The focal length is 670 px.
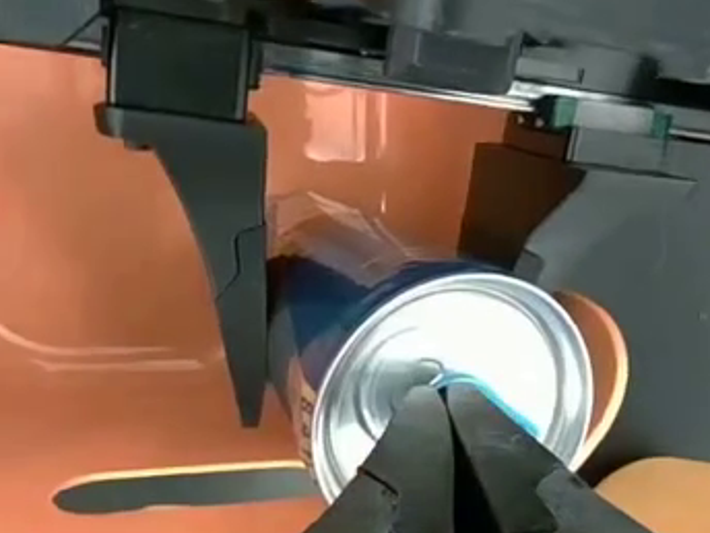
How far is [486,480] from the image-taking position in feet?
0.236

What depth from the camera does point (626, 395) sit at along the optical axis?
0.286 meters

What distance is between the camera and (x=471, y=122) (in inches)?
9.60

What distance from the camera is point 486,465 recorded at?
2.96 inches

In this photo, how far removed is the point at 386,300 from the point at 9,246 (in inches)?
6.19

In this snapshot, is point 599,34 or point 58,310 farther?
point 58,310

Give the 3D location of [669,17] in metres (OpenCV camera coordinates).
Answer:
(0.037, -0.029, 0.079)

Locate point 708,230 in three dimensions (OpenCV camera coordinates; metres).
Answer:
(0.158, -0.016, 0.297)

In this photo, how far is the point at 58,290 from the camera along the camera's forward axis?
0.715ft

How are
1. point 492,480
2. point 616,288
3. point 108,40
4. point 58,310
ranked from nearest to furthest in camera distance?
point 492,480, point 108,40, point 58,310, point 616,288

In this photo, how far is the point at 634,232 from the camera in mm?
285

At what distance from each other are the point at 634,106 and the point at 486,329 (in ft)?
0.187

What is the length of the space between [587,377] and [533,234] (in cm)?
3.2

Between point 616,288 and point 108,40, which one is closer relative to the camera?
point 108,40

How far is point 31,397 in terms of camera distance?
0.201m

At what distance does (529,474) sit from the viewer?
0.237ft

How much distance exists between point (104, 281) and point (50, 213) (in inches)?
1.07

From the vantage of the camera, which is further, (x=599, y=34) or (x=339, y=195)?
(x=339, y=195)

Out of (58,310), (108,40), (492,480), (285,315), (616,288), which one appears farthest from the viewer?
(616,288)

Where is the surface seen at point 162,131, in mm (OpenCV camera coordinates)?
(-30, -21, 108)

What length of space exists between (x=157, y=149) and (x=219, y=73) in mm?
16

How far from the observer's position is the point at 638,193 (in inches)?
5.02

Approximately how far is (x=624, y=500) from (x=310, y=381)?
187mm
